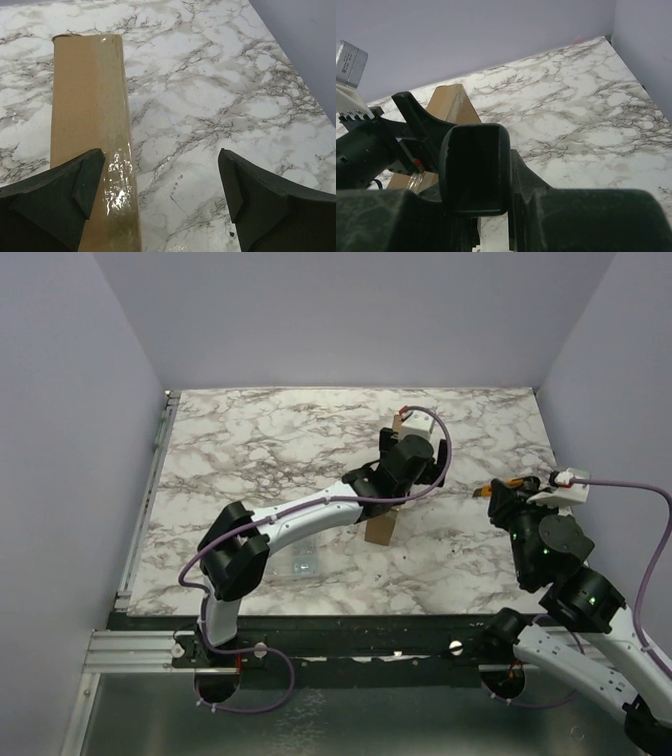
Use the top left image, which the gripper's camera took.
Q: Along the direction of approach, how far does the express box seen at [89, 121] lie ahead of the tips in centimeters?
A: The express box seen at [89, 121]: 3.1 centimetres.
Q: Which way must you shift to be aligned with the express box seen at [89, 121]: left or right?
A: That's left.
